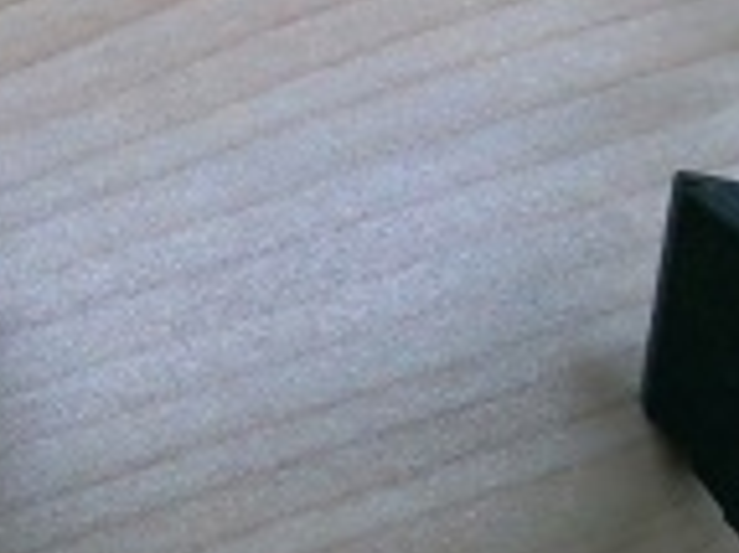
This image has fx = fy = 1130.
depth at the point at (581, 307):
12 cm
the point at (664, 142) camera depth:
13 cm
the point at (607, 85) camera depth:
13 cm
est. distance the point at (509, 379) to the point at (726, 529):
2 cm
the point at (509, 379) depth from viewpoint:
11 cm
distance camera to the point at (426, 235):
12 cm
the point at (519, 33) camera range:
13 cm
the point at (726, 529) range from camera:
11 cm
